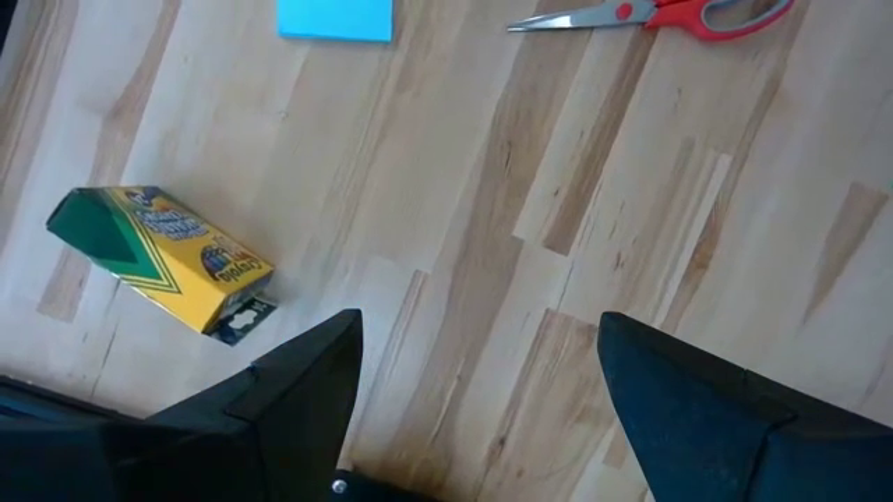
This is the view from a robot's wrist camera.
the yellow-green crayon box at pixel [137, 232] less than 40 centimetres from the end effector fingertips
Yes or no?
Yes.

